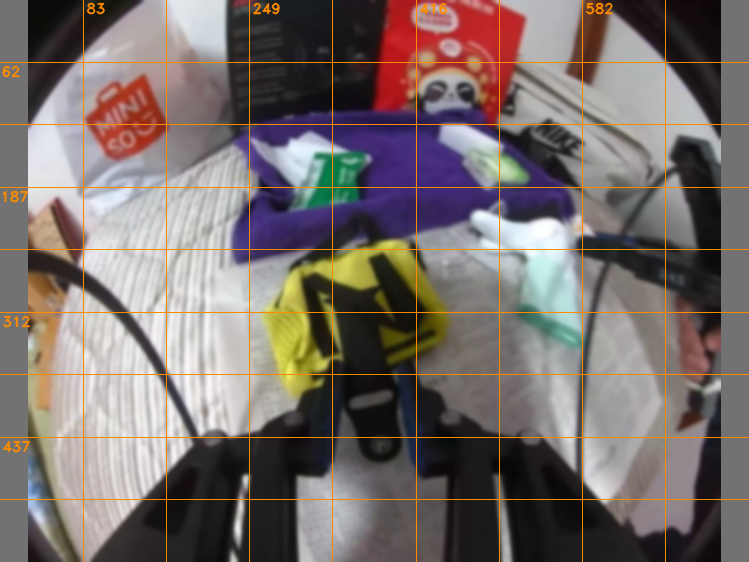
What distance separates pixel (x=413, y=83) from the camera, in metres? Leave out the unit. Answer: 0.290
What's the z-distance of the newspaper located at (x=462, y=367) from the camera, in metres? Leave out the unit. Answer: 0.152
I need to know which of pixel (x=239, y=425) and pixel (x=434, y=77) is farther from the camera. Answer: pixel (x=434, y=77)
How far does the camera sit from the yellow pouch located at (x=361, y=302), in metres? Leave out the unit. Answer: 0.133
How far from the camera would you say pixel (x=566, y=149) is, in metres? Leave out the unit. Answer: 0.310
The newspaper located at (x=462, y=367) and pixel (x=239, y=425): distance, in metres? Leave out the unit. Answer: 0.134
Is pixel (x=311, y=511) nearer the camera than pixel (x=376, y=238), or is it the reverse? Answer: pixel (x=311, y=511)
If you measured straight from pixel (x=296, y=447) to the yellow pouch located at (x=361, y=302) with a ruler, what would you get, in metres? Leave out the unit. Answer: 0.080
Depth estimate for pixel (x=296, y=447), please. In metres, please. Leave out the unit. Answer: 0.067
